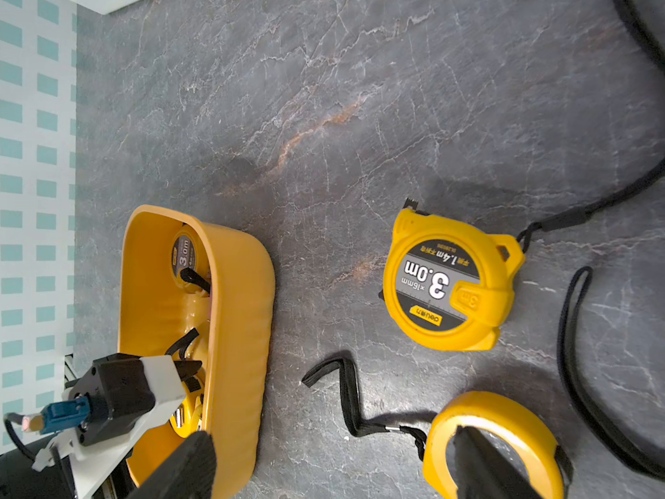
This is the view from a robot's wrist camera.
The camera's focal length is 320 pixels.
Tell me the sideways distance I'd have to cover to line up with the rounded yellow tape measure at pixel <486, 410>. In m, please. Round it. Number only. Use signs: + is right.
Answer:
0.07
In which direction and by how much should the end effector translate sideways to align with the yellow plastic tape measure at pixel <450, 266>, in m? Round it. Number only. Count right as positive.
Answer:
0.05
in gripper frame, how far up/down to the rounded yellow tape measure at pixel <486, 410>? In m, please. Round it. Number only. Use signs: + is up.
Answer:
-0.03
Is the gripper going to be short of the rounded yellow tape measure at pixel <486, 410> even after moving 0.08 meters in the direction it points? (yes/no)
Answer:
no
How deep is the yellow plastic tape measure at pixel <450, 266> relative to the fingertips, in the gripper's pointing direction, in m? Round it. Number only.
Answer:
0.07
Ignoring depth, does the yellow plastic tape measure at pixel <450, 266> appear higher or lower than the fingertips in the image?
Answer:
higher
